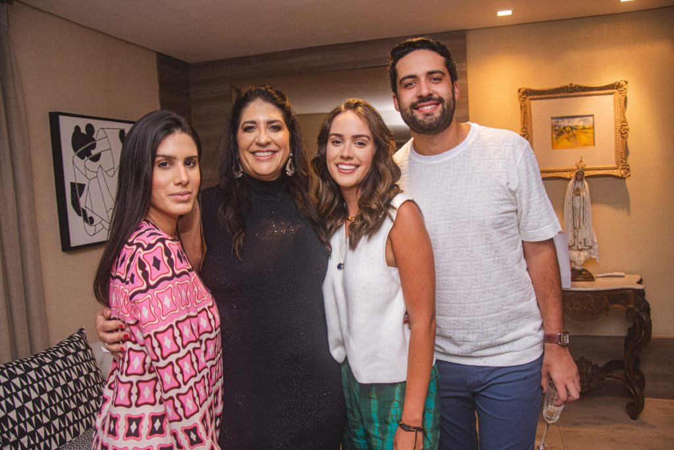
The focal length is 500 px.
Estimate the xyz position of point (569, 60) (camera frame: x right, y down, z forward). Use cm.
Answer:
(179, -126, 382)

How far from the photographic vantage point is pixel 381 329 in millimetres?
1409

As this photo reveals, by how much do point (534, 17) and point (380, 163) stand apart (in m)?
2.90

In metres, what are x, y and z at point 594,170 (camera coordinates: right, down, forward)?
(1.99, -0.42, 3.82)

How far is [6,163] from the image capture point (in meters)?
2.69

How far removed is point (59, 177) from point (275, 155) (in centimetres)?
225

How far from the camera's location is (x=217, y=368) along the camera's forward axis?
1269mm

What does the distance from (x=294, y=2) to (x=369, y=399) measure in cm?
253

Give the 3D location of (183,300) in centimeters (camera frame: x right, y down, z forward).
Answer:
(-34, 17, 110)

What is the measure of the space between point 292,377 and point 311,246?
39cm

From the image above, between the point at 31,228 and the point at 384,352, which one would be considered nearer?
the point at 384,352

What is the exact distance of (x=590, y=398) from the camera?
3805 millimetres

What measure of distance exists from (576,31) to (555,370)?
3.10 m

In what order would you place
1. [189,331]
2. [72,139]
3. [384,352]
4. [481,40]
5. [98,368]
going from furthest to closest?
[481,40] > [72,139] > [98,368] > [384,352] > [189,331]

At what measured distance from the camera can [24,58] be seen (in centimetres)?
295

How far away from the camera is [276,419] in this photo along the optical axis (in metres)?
1.42

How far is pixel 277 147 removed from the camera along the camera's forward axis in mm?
1508

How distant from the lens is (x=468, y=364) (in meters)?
1.63

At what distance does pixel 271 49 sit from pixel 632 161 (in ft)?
10.00

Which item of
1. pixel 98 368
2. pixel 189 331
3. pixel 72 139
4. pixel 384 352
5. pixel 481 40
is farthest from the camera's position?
pixel 481 40

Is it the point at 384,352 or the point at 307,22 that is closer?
the point at 384,352

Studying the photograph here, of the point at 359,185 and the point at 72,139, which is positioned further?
the point at 72,139

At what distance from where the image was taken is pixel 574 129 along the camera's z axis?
3.85m
